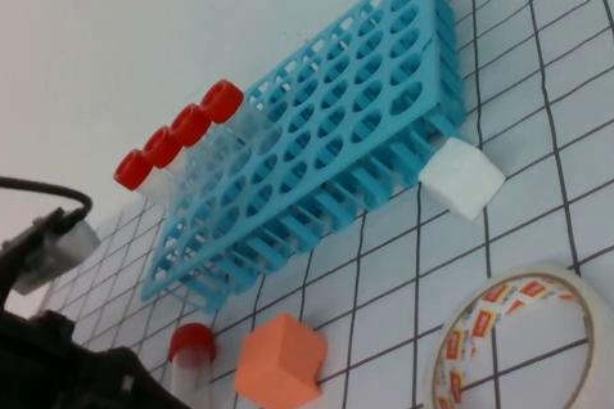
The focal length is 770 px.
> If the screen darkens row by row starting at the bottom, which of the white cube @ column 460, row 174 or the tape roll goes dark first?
the tape roll
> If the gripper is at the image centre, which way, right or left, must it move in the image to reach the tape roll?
right
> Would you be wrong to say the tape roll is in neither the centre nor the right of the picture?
yes
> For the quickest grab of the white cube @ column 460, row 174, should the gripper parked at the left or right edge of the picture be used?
right
